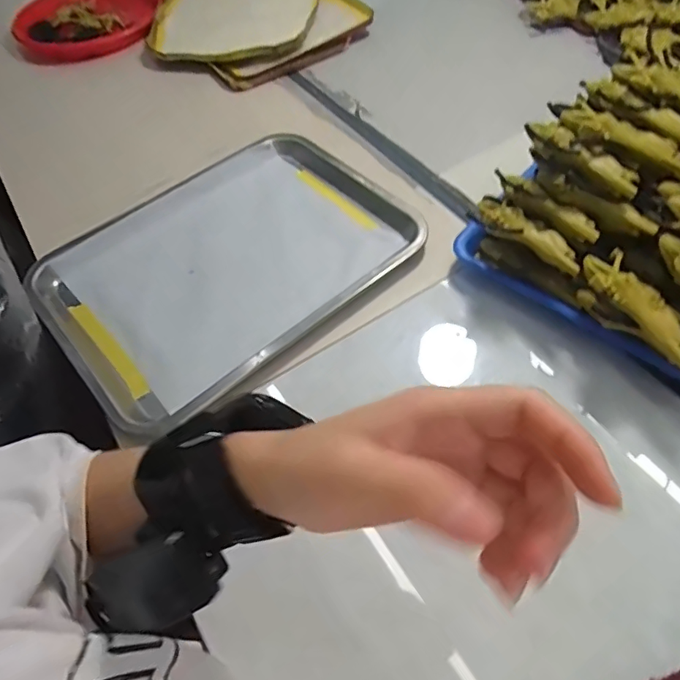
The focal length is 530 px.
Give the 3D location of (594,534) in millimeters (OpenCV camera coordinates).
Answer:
(182, 139, 375)

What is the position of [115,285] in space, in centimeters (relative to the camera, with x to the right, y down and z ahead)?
(-22.3, -5.4, 52.6)

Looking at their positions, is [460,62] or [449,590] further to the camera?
[460,62]

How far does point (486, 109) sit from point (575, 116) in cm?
60.1

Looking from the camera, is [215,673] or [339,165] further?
[339,165]

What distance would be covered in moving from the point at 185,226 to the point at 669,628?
1.730 feet

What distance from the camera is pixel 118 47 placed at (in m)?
0.801

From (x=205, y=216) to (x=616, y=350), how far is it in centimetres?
42.3

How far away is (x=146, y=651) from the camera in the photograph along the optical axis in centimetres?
24.9

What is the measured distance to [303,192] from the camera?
582 millimetres

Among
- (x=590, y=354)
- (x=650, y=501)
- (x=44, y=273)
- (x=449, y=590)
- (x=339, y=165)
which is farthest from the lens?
(x=339, y=165)

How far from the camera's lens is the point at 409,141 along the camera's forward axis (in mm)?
993

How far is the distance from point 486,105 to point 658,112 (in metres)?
0.583

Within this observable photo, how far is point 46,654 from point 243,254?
395mm

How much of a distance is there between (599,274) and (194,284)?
368 millimetres

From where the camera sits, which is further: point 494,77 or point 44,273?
point 494,77

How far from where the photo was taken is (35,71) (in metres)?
0.760

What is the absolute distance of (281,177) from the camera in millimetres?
600

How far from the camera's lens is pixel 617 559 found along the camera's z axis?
366mm

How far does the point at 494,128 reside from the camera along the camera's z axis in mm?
993

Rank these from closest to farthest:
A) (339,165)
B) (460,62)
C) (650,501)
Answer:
(650,501) → (339,165) → (460,62)

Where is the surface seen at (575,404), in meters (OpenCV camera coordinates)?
(0.196, 0.054, 0.437)

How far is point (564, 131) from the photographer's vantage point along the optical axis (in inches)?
17.02
